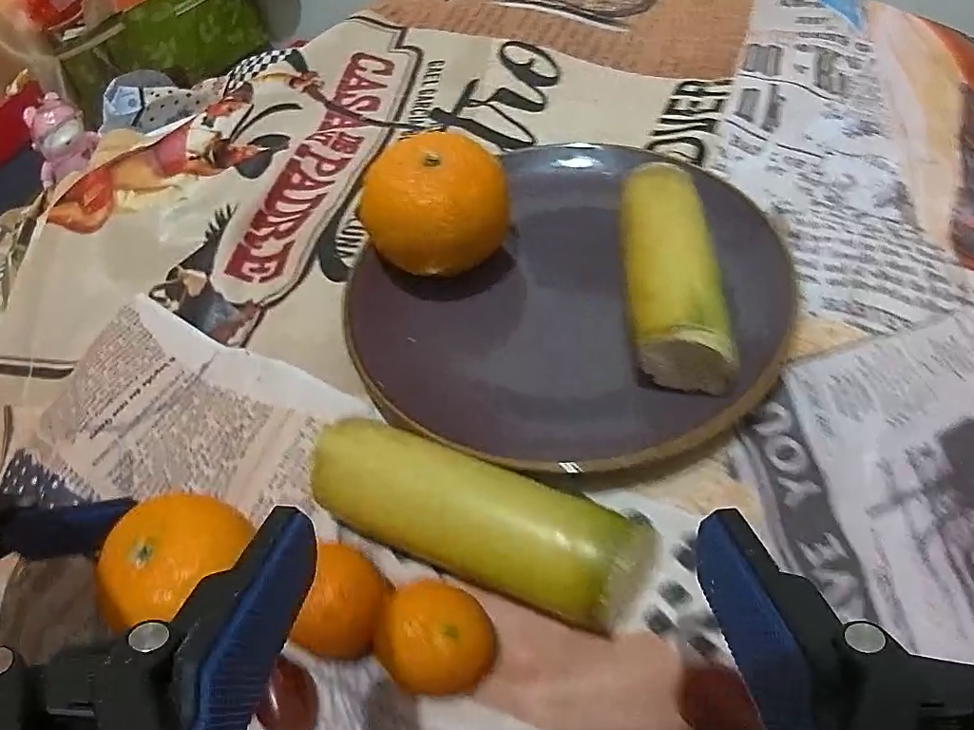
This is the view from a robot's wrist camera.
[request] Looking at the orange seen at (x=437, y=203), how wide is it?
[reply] Roughly 6.5 centimeters.
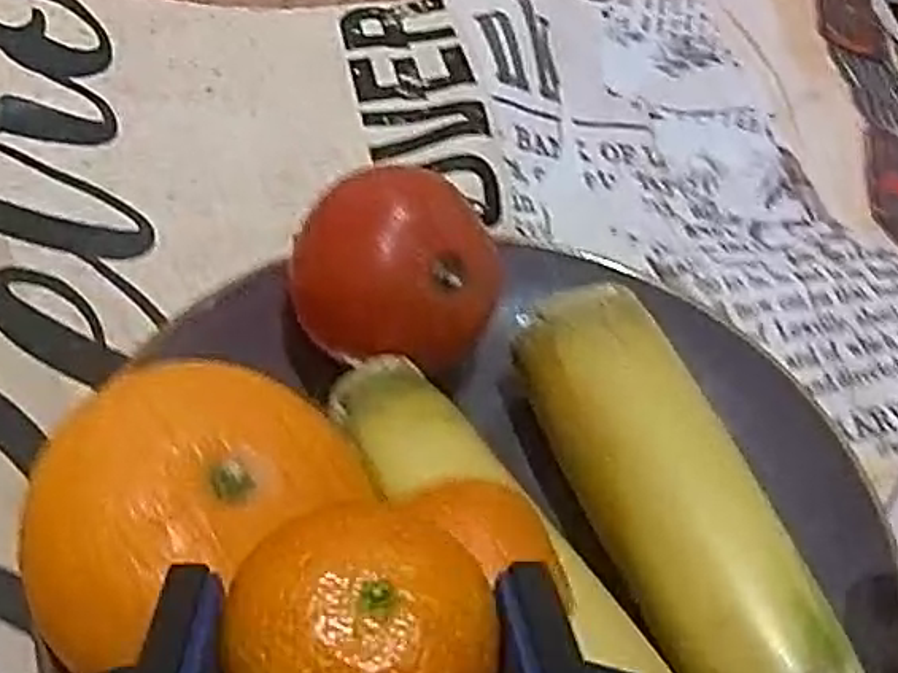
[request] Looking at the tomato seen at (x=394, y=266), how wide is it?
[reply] Roughly 4.9 centimeters.
